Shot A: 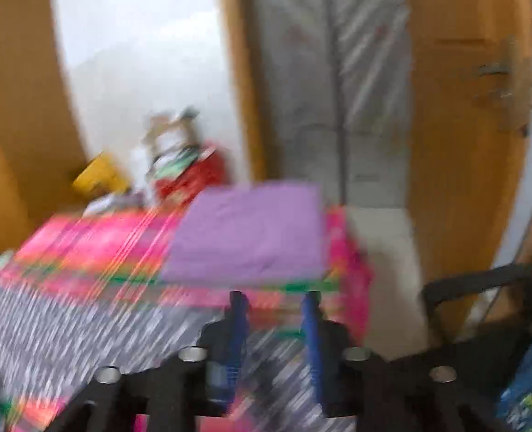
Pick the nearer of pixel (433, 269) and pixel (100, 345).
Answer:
Pixel (100, 345).
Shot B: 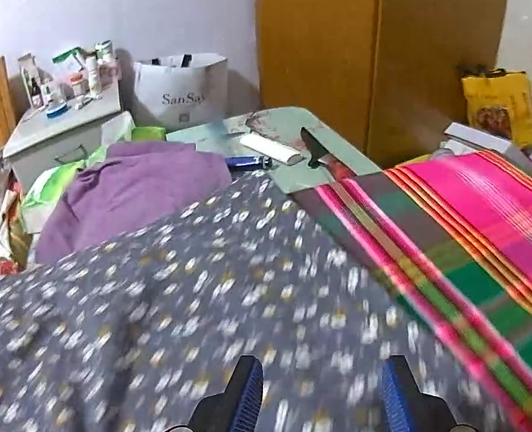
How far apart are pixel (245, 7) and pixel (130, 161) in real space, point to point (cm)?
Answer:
Straight line: 123 centimeters.
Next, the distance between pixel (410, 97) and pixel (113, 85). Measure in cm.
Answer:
I get 99 centimeters.
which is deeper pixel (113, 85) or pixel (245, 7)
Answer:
Pixel (245, 7).
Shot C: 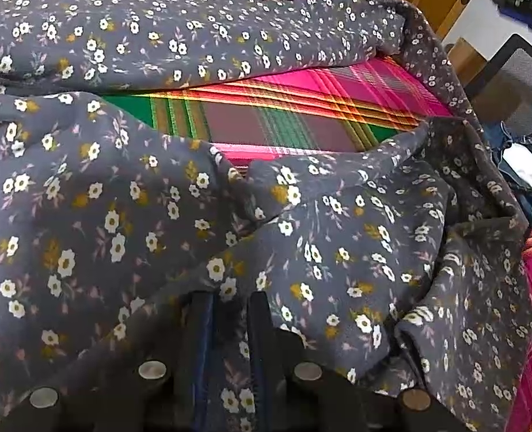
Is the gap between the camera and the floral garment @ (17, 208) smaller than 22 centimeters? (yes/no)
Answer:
yes
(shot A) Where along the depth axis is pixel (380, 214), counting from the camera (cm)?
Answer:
Looks like 163 centimeters.
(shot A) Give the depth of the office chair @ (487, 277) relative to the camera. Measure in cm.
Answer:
Roughly 42 centimeters from the viewpoint.
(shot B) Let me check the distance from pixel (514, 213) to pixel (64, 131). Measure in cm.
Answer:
About 112 centimeters.
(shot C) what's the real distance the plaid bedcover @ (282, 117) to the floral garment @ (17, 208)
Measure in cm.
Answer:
About 17 centimeters.
